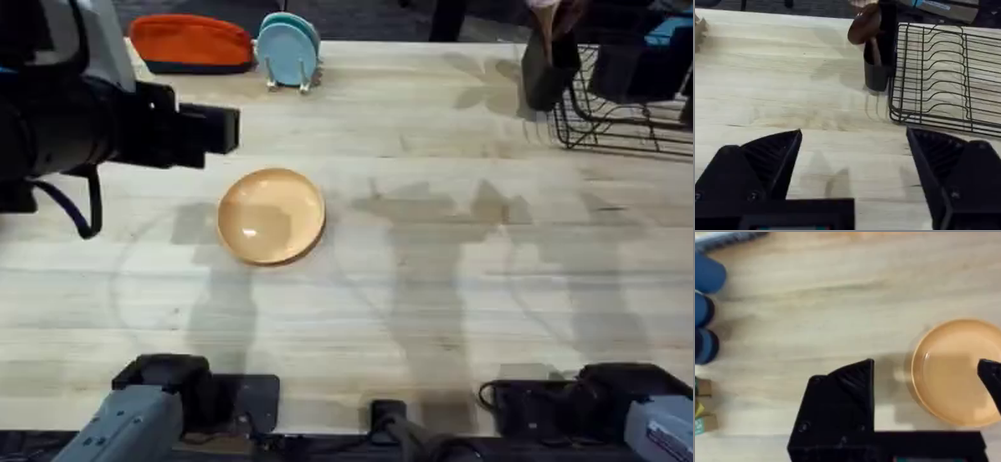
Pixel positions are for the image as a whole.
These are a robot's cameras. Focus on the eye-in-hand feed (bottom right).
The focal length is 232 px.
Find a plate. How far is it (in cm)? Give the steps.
Location: (961, 370)
Edge pixels: (941, 419), (987, 322)
Size in pixels = sqrt((987 - 941)^2 + (419 - 322)^2) = 107 px
True size: about 17.5 cm
Distance = focal length * true size / size in pixels = 232 * 17.5 / 107 = 37.9 cm
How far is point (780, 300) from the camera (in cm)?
46.7
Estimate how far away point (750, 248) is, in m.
0.495
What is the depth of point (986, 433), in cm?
37.9
